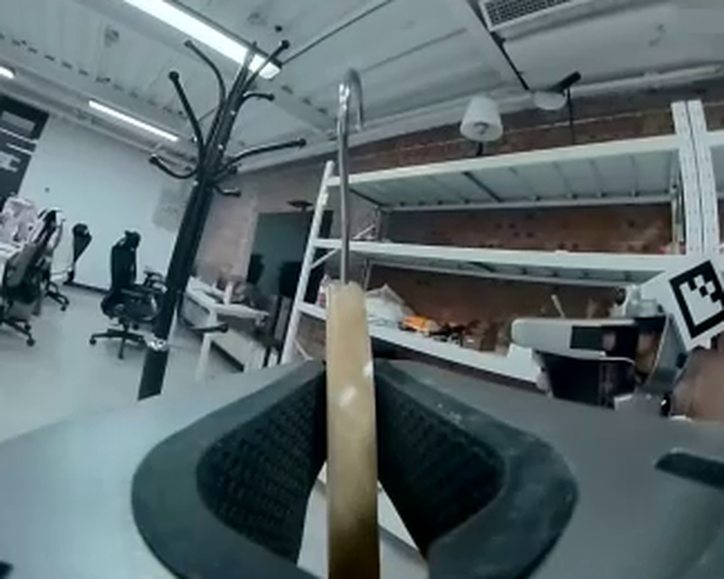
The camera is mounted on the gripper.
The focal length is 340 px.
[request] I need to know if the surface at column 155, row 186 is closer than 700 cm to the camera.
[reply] Yep
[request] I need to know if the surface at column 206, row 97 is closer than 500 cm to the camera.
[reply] Yep
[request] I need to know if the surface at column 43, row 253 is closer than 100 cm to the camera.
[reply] Nope
